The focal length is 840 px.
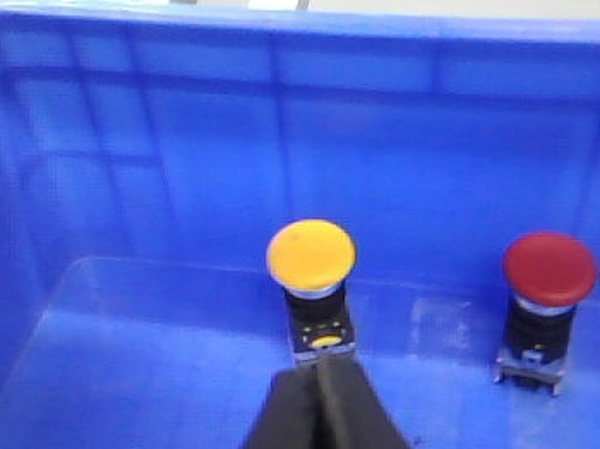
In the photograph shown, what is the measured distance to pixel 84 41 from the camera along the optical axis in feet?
1.167

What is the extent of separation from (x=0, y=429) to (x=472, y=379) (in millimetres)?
217

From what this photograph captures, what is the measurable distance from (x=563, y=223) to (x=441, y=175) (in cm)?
6.1

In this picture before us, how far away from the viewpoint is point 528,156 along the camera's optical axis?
35.6 cm

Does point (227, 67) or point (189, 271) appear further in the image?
point (189, 271)

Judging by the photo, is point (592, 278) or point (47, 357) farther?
point (47, 357)

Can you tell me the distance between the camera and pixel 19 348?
41.7cm

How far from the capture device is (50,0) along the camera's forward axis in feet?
1.164

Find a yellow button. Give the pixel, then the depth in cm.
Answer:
(311, 256), 35.4 cm

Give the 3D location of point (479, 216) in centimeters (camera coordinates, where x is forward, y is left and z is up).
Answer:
(38.6, -8.3, 0.4)

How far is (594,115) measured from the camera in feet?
1.101

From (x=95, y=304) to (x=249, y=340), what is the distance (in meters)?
0.085

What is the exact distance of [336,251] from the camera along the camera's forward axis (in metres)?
0.354

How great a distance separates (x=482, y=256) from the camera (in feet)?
1.326

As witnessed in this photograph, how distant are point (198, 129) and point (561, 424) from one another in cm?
20.8

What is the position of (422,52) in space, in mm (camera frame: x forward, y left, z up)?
(328, -48, 68)

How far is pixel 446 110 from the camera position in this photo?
0.346 meters

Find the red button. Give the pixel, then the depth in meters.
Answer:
(551,271), 0.339 meters

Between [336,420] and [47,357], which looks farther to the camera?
[47,357]
